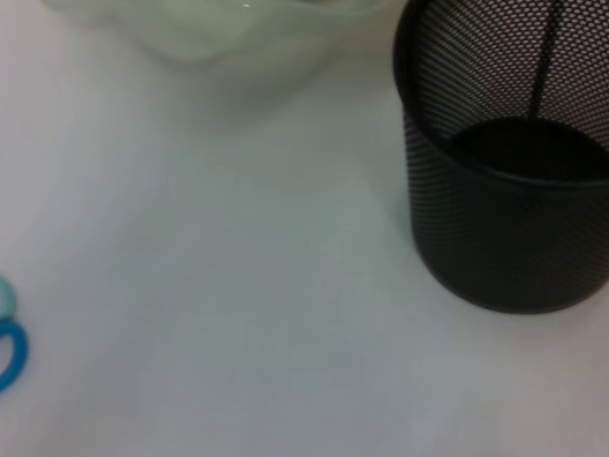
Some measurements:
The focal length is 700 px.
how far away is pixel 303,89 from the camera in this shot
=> 312 mm
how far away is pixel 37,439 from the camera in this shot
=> 267 mm
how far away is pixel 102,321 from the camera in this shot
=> 282 mm
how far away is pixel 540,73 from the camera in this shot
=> 251 mm
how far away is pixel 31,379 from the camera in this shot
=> 278 mm
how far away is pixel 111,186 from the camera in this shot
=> 309 mm
